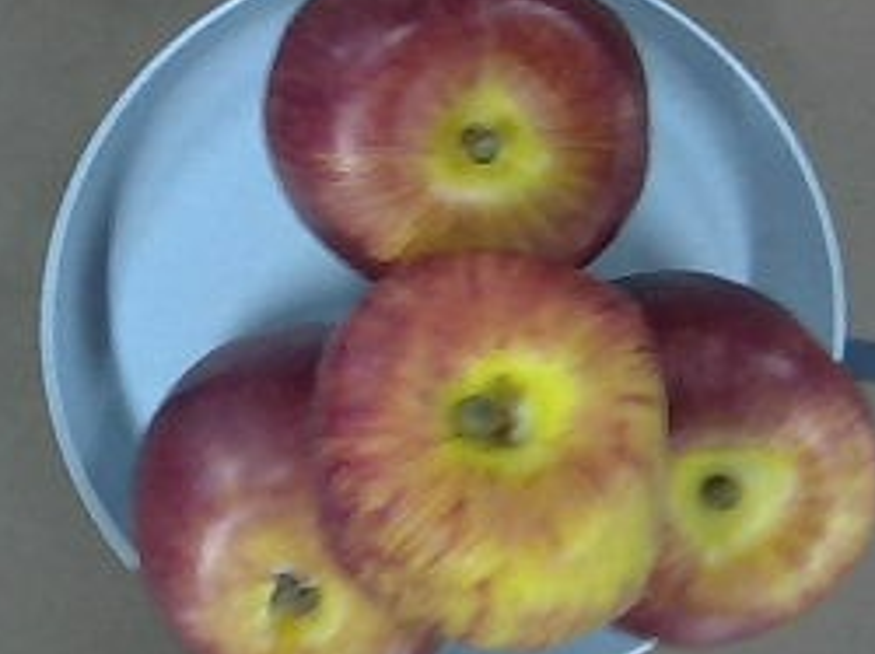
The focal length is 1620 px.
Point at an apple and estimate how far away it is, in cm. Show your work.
Position in the image: (456, 96)
Edge pixels: (263, 111), (644, 92)
Apparent size = √((644 − 263)² + (111 − 92)²) = 381 px
True size ≈ 7.4 cm
Distance from the camera = focal length × true size / apparent size = 1620 × 7.4 / 381 = 31.5 cm
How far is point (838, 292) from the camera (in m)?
0.361
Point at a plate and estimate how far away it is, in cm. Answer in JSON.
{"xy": [187, 253], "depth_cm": 38.3}
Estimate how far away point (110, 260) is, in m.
0.384
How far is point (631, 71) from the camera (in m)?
0.313
